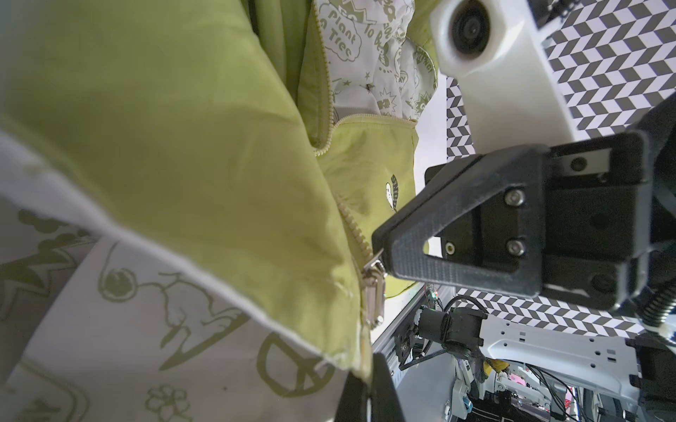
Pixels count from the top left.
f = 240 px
Prompt: I'm wondering how far point 501,325 is from point 630,201. (in centimeters) No need to be exact. Just the number.
Response: 37

Prompt: Estimate the distance from the camera to point 373,70. (in centimeters) No need to be exact. Just the number.
Response: 26

Prompt: Which is more close to camera, point 448,145 or point 608,306?
Response: point 608,306

Prompt: When you look at this photo, can you tell me which of the two, point 554,49 or point 630,201, is positioned farther away from the camera that took it?
Response: point 554,49

Prompt: What's the depth of point 475,187 in this frame (centimeters)? No need to be exact. Just the number.
Response: 11

Prompt: So how far away from us is point 501,325 in this picture (centimeters)? No need to be exact. Just the number.
Response: 40

